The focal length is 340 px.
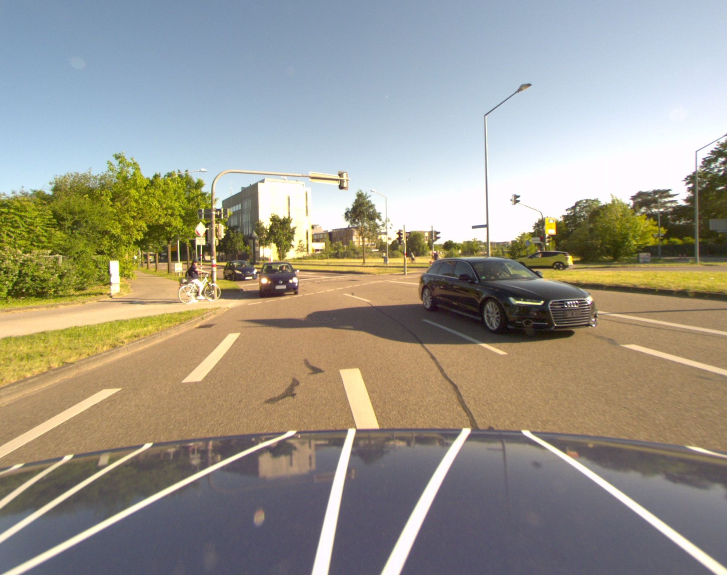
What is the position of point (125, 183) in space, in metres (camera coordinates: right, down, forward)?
(-15.13, -6.62, 20.56)

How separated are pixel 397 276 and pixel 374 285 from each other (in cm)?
555

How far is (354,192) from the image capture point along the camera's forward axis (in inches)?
1984

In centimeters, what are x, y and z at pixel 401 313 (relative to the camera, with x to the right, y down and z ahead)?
(108, 71, 979)

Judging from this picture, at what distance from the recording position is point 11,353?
6.38 m

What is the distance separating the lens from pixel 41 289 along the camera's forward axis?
47.1ft

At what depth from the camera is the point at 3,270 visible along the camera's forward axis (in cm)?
1305

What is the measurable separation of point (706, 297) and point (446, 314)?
7378 mm

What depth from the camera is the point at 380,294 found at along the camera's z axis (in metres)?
14.1

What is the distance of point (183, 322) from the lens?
8944mm

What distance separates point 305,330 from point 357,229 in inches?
1808

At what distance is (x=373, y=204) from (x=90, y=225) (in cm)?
3538

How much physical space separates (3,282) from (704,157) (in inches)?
3574

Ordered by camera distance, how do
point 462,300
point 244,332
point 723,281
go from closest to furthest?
point 462,300 → point 244,332 → point 723,281

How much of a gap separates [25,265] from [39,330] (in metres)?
8.42

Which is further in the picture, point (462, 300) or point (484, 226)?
point (484, 226)

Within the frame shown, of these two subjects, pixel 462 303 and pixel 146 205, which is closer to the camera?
pixel 462 303

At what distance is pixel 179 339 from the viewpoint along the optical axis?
774 cm

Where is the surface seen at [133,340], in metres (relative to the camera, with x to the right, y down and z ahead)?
(-4.77, 1.09, 6.97)

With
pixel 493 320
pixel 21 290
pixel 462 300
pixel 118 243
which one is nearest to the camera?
pixel 493 320

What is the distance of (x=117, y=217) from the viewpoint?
20.8 metres

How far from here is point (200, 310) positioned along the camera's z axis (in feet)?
37.7

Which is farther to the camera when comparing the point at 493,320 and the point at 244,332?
the point at 244,332
